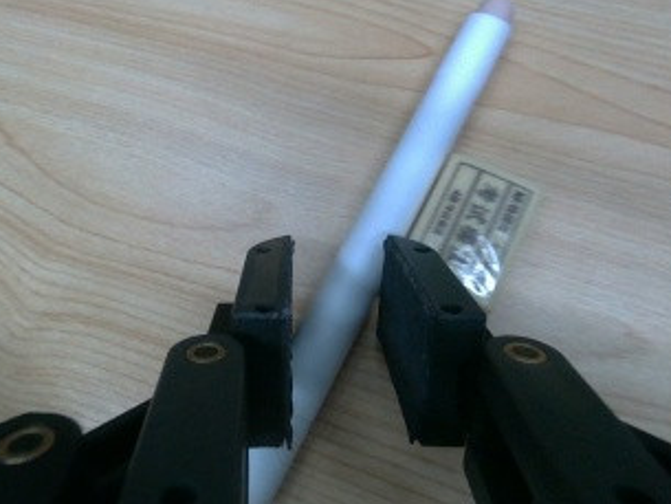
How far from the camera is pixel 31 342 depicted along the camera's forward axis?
0.377 ft

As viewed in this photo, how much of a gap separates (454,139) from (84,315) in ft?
0.342

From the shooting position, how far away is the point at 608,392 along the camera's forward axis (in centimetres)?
11.1

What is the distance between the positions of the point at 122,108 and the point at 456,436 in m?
0.124

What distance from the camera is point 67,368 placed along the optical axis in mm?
113

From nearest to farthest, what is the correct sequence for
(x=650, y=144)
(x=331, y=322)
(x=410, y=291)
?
(x=410, y=291), (x=331, y=322), (x=650, y=144)

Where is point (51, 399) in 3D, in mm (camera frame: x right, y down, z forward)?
(-70, 36, 111)

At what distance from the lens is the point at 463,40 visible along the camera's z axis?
5.06 inches

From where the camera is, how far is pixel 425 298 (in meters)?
0.074

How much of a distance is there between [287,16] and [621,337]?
0.125 metres

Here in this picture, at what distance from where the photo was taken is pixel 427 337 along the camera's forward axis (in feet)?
0.237

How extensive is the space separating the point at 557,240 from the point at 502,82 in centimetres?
4.7

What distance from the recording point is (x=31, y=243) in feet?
0.405

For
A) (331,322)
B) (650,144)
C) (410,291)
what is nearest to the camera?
(410,291)

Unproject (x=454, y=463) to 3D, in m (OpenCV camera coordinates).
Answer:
(0.026, 0.046, 0.106)

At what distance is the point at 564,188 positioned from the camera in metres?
0.127

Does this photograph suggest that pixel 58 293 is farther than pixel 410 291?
Yes

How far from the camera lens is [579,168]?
0.129 metres

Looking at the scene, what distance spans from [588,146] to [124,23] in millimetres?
141

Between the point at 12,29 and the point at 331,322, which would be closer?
the point at 331,322

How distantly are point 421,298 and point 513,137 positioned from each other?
7.6 centimetres

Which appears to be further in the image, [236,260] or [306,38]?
[306,38]

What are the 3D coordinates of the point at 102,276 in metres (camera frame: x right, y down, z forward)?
(-0.061, 0.006, 0.120)
